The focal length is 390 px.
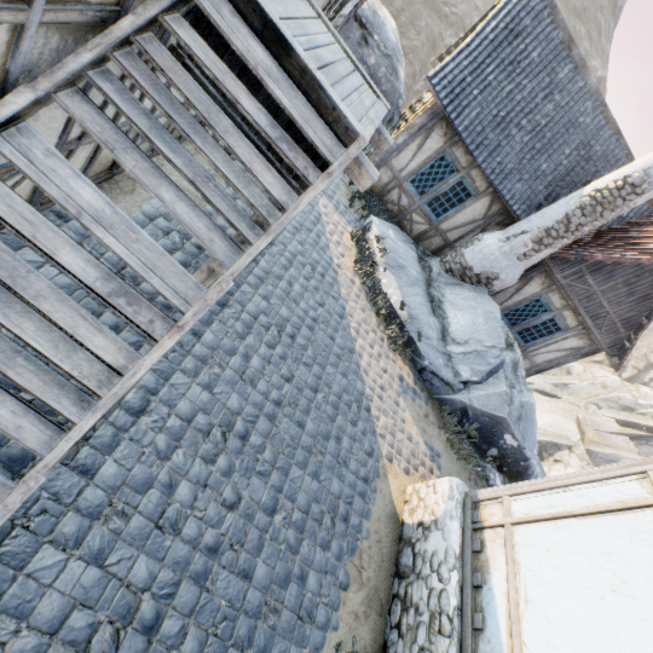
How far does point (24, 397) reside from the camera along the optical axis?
3.40 meters

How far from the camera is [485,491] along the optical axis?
6.05 metres

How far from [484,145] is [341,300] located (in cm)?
591

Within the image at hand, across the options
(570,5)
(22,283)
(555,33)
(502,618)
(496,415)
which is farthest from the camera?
(570,5)

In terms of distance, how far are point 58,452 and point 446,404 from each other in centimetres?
814

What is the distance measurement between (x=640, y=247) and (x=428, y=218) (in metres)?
5.58

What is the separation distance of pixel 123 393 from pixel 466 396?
315 inches

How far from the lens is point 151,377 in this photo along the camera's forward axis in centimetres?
433

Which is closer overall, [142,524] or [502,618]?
[142,524]

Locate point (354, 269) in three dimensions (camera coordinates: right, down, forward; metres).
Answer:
(0.66, -1.36, 9.08)

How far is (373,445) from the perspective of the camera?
22.1 feet

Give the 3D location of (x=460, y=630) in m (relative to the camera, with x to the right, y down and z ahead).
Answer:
(1.61, 3.67, 4.77)

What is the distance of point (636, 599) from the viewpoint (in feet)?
13.1

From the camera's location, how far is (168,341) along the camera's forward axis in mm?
2809

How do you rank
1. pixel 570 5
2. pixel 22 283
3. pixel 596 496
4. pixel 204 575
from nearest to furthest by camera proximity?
pixel 22 283 < pixel 204 575 < pixel 596 496 < pixel 570 5

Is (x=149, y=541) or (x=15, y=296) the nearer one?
(x=15, y=296)

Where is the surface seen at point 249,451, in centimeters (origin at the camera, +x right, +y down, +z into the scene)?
(-97, 156, 486)

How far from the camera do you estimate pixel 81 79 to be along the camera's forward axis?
2.63 meters

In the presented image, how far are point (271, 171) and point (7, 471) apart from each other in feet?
10.7

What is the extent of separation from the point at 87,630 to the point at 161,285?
280 cm

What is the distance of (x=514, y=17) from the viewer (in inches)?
377

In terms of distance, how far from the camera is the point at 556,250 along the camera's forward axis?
411 inches
